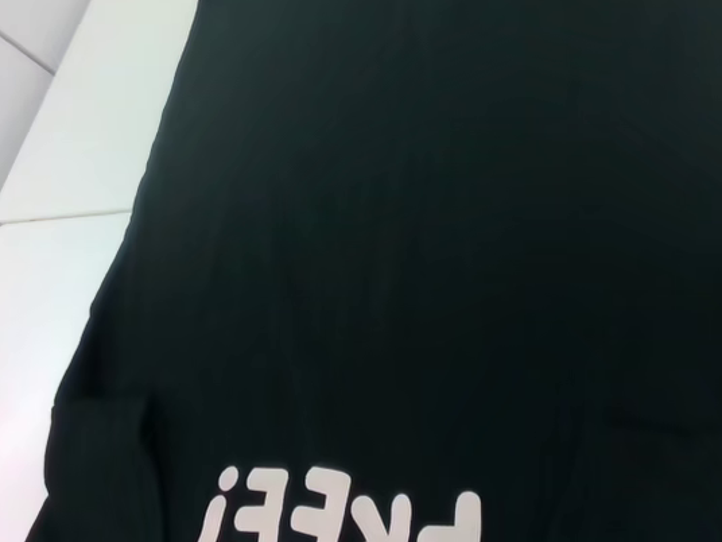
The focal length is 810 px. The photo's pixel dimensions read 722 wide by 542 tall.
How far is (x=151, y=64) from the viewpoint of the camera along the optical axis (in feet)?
2.399

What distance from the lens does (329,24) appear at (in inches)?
23.20

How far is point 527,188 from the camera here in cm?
41.8

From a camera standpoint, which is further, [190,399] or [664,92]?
[190,399]

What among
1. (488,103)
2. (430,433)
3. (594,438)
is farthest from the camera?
(488,103)

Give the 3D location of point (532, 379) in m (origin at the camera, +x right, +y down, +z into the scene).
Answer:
(0.077, 0.049, 0.367)

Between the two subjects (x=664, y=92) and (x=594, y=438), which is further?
(x=664, y=92)

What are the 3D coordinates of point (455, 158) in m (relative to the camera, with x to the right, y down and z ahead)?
(0.053, -0.063, 0.456)

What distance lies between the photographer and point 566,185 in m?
0.404

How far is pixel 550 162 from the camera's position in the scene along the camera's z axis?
416mm

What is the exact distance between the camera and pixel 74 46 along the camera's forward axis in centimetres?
85.0

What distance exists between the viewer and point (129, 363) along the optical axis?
1.797 feet

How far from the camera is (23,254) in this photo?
71.3 centimetres

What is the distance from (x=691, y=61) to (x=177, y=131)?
39.8 cm

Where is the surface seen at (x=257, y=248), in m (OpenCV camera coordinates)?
(-0.066, -0.014, 0.523)

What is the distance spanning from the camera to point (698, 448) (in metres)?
0.313

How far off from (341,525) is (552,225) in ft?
0.579

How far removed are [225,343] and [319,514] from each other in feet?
0.455

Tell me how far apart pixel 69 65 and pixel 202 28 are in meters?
0.215

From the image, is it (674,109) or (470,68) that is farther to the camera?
(470,68)

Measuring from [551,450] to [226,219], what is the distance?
293mm

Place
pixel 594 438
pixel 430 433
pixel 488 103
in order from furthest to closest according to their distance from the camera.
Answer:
pixel 488 103, pixel 430 433, pixel 594 438

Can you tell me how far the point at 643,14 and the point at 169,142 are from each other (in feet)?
1.230
